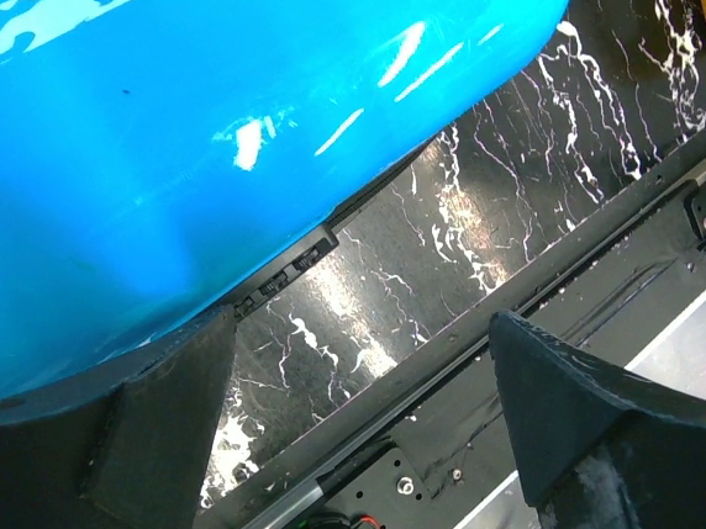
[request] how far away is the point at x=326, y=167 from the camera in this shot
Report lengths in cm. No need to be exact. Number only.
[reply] 16
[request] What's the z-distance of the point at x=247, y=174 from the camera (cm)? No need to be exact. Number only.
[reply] 14
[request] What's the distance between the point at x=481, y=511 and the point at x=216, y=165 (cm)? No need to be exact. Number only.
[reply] 44
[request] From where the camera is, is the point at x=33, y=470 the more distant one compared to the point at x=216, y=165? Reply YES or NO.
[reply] NO
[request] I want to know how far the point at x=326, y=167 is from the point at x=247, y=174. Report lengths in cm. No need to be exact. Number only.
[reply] 3
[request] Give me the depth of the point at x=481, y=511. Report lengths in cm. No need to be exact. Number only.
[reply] 45
